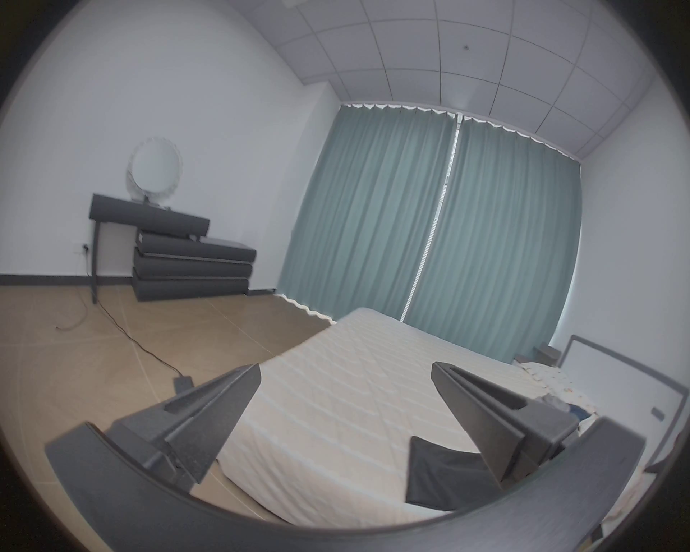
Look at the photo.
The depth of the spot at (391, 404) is 522 millimeters.
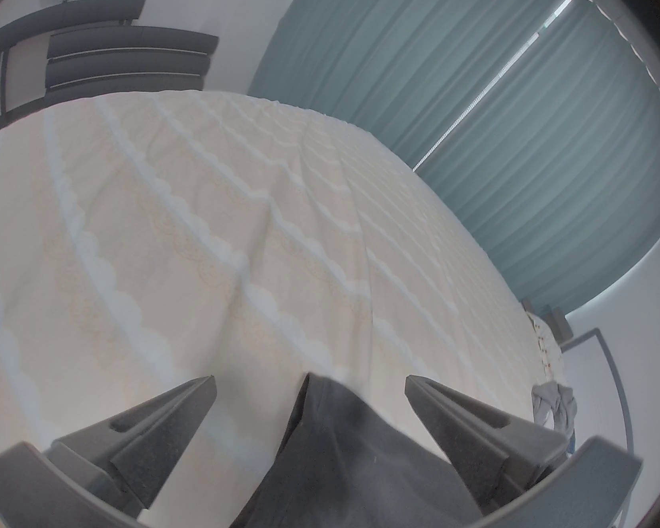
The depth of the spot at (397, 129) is 1262 millimeters.
